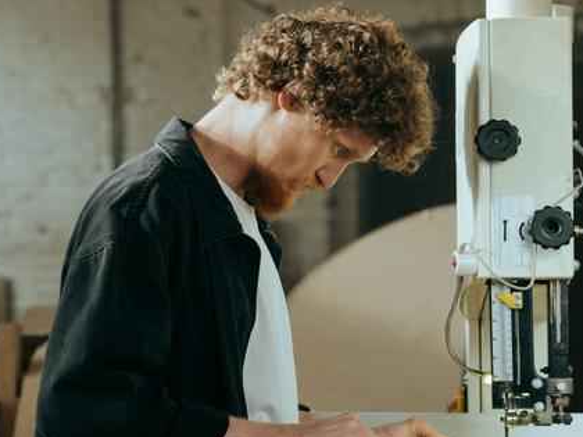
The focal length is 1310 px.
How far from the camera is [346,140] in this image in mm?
1970

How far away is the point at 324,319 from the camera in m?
4.49

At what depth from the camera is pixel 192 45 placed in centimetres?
568

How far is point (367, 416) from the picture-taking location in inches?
96.7

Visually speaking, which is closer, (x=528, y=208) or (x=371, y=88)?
(x=371, y=88)

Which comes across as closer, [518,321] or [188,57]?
[518,321]

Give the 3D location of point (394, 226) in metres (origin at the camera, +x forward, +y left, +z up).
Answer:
(4.52, -0.35, -0.03)

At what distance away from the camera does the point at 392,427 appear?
7.14 ft

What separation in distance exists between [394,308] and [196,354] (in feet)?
8.72

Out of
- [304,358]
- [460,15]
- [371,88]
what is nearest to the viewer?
[371,88]

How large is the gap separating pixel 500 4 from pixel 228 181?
2.23ft

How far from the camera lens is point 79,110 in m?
5.69

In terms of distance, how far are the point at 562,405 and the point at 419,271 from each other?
2.23 m

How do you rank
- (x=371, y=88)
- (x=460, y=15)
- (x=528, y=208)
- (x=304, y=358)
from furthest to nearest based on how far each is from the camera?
(x=460, y=15) → (x=304, y=358) → (x=528, y=208) → (x=371, y=88)

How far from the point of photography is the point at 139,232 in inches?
68.4

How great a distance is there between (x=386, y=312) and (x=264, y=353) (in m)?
2.49

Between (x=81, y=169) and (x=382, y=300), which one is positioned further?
(x=81, y=169)

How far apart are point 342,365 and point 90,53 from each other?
2090 mm

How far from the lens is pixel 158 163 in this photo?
1830mm

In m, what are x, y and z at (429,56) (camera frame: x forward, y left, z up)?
(5.65, -0.59, 0.69)

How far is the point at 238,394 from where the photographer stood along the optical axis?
1827 millimetres

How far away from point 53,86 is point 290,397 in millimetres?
3916

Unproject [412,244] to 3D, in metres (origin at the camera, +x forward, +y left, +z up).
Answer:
(4.47, -0.41, -0.09)
